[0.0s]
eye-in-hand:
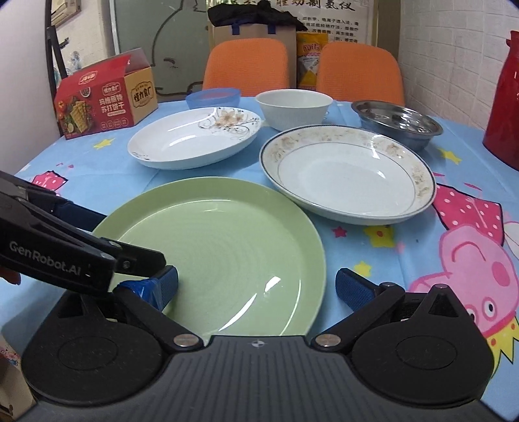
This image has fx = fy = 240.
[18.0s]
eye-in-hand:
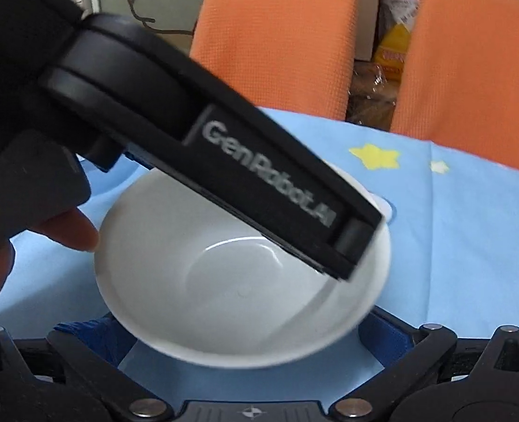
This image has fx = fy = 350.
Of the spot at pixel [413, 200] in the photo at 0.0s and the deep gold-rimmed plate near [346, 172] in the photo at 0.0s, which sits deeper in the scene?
the deep gold-rimmed plate near [346, 172] in the photo at 0.0s

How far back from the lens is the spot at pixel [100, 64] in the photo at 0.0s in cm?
about 36 cm

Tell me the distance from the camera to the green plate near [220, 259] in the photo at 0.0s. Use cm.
about 17 cm

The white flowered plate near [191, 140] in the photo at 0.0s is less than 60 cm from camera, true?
yes

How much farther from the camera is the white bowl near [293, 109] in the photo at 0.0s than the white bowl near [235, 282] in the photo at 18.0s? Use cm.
11 cm

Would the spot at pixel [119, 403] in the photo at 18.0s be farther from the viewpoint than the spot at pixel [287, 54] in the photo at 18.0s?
no

